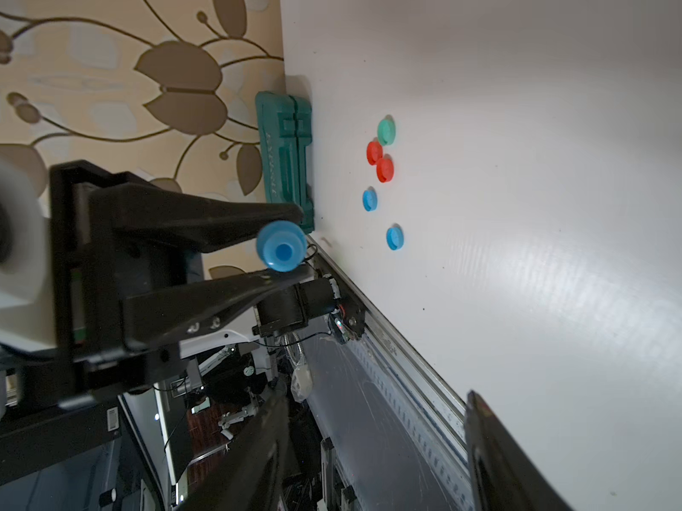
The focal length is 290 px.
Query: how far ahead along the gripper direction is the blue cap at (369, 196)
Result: 11.3 inches forward.
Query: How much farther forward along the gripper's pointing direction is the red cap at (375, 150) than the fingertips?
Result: 11.1 inches forward.
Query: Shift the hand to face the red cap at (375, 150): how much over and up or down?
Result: 0.1 inches to the left and 1.5 inches up to line up with the red cap at (375, 150).
